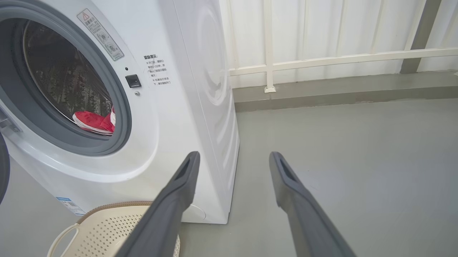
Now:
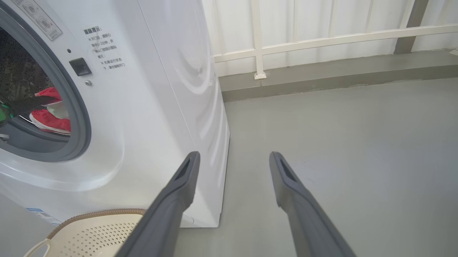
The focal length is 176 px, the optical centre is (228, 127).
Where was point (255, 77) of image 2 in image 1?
[265, 90]
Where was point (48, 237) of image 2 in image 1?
[78, 222]
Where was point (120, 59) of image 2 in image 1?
[167, 78]
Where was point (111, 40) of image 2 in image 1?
[163, 65]
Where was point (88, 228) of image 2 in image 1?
[112, 218]
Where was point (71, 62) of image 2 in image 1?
[126, 77]
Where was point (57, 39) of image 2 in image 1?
[118, 59]
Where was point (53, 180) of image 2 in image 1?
[87, 172]
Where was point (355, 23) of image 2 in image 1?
[361, 44]
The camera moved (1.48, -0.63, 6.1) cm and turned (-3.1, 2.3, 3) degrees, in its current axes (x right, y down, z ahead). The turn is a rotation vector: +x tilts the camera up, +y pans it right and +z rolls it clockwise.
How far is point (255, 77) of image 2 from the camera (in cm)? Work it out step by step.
Match in image 1: (265, 90)
Lens distortion: small
Corrected for the turn = (265, 90) rotated by (3.1, -2.3, -3) degrees = (256, 79)
Disparity in y = 79 - 77 = 2 px, too small to triangulate
Depth by eye ≈ 94.3 cm
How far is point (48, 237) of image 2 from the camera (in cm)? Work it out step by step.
Match in image 1: (78, 222)
Lens distortion: too large to triangulate
Depth by eye ≈ 37.2 cm
